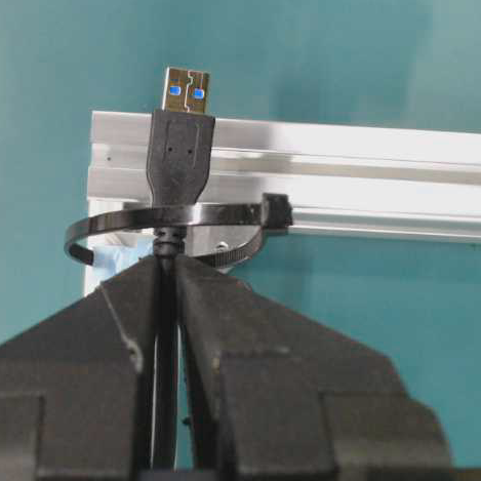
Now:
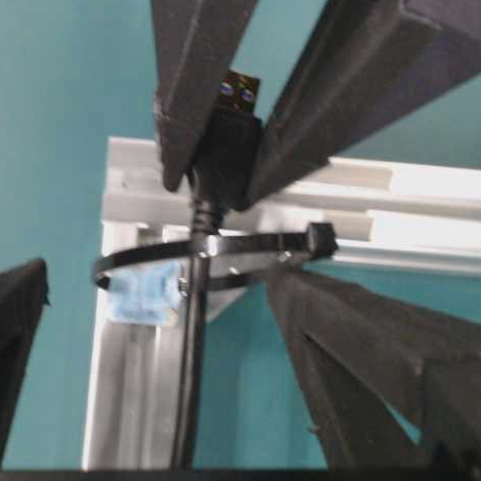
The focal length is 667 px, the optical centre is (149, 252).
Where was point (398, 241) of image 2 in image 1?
[385, 210]
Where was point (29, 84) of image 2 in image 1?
[12, 59]
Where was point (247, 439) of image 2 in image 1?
hidden
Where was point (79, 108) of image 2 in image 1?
[64, 82]
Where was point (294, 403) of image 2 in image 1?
hidden
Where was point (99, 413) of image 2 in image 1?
hidden
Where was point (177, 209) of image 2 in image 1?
hidden
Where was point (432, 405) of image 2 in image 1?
on the gripper
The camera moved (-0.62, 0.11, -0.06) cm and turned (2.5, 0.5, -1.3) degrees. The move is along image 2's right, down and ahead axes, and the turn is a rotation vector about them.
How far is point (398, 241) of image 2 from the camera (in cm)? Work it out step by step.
Same point in image 1: (385, 210)
Lens distortion: small
Corrected for the turn = (385, 210) rotated by (-2.5, -0.5, 1.3) degrees = (379, 245)
Parallax in x = 379 − 398 = -19 px
Pixels from centre = 379 − 149 = 230 px
Depth = (focal length × move right − pixels from centre × move ahead) / parallax = (667 × (-0.62) − 230 × (-0.06)) / (-19) = (-413.54 − (-13.8)) / (-19) = -399.74 / (-19) = 21.0 cm
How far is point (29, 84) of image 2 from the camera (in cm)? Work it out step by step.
Same point in image 1: (12, 59)
Lens distortion: small
Corrected for the turn = (12, 59) rotated by (-2.5, -0.5, 1.3) degrees = (12, 87)
Parallax in x = 12 − 29 = -17 px
Pixels from centre = 12 − 149 = -137 px
Depth = (focal length × move right − pixels from centre × move ahead) / parallax = (667 × (-0.62) − (-137) × (-0.06)) / (-17) = (-413.54 − 8.22) / (-17) = -421.76 / (-17) = 24.8 cm
